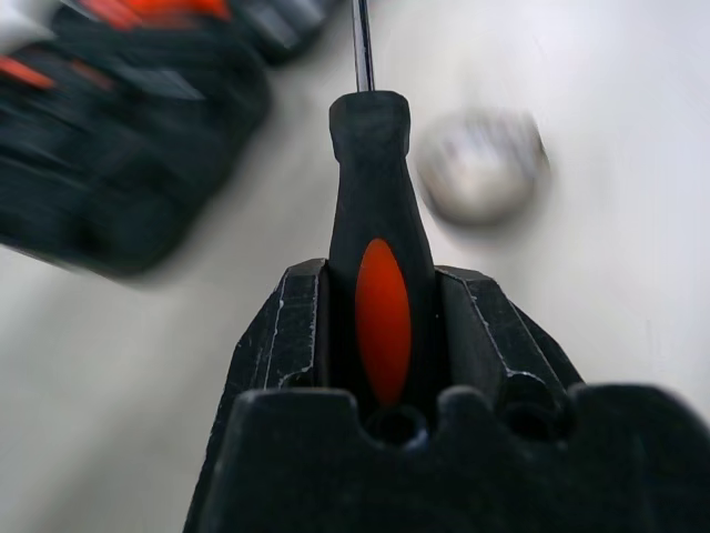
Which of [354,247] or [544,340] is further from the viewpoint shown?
[354,247]

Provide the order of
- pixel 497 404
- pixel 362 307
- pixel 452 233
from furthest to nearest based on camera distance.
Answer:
pixel 452 233 → pixel 362 307 → pixel 497 404

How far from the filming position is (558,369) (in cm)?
6.3

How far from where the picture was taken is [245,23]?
0.780ft

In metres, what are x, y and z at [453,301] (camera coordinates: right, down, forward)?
(0.019, 0.007, 0.083)

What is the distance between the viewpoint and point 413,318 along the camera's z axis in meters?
0.083

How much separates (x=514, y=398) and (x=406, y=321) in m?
0.026

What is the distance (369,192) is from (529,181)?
9.4 cm

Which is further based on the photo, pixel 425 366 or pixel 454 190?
pixel 454 190

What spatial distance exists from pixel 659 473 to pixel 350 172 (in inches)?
2.79

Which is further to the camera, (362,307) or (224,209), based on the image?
(224,209)

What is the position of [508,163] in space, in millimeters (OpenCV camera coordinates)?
(59, -38, 167)

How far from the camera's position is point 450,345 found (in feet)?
0.272

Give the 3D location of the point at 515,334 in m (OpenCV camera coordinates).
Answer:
(0.025, 0.011, 0.067)

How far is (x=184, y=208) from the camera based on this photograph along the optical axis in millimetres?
186

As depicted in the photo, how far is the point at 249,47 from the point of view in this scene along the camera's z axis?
226 mm

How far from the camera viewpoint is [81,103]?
0.804ft

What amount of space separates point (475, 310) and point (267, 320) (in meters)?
0.033

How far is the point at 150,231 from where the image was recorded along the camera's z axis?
18.5 cm

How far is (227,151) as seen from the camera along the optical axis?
0.199 m

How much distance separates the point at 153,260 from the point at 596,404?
17.4cm

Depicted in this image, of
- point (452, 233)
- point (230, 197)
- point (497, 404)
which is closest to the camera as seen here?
point (497, 404)

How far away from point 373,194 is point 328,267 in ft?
0.057
